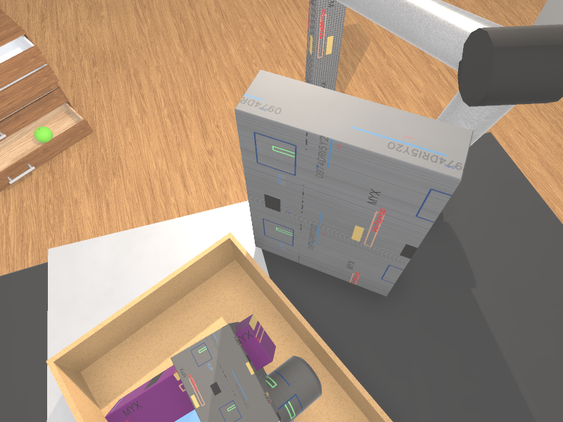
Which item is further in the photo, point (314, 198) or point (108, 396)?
point (108, 396)

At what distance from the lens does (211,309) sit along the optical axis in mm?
574

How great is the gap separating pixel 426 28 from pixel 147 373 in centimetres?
52.0

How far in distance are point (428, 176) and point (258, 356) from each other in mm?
246

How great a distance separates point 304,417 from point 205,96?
69.23 inches

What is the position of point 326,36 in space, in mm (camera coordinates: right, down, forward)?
(166, -648, 1537)

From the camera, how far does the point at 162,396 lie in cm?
44.3

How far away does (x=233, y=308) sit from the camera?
1.883 ft

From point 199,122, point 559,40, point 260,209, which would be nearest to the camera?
point 559,40

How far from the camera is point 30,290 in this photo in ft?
1.946

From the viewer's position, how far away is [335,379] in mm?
524

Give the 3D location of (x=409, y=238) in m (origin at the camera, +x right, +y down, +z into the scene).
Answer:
(0.135, 0.029, 0.435)

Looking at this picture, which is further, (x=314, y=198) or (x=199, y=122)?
(x=199, y=122)

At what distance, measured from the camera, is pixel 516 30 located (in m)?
0.335

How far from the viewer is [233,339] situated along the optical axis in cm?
41.9

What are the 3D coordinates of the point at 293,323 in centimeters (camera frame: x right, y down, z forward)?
(1.6, 14.6, 53.3)

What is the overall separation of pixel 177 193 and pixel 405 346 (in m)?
1.352

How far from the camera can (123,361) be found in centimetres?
54.0

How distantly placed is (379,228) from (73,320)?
1.424 ft

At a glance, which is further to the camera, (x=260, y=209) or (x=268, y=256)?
(x=268, y=256)

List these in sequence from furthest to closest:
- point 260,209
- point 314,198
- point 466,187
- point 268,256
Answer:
point 466,187
point 268,256
point 260,209
point 314,198

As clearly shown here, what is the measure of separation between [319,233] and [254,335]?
14.9 centimetres

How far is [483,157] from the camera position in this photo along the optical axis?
70.4 cm
